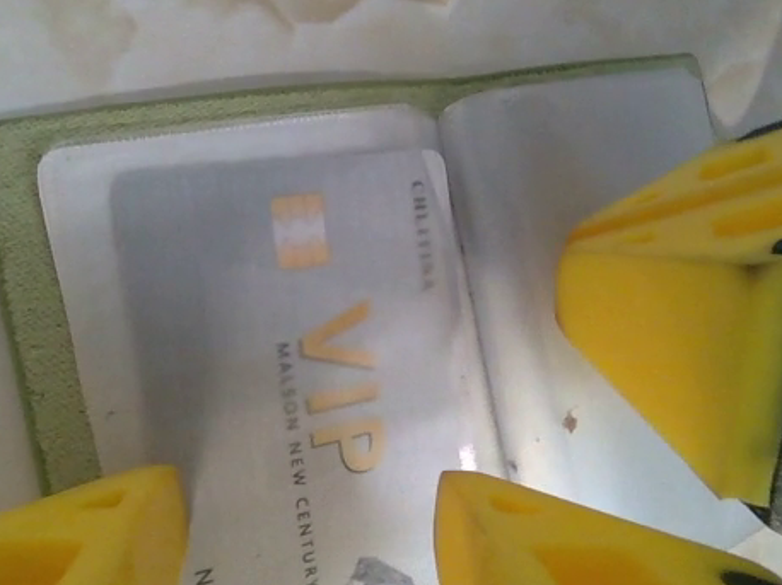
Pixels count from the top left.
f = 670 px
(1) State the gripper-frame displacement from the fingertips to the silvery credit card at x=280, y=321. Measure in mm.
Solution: left by 4 millimetres, up by 15 millimetres, forward by 24 millimetres
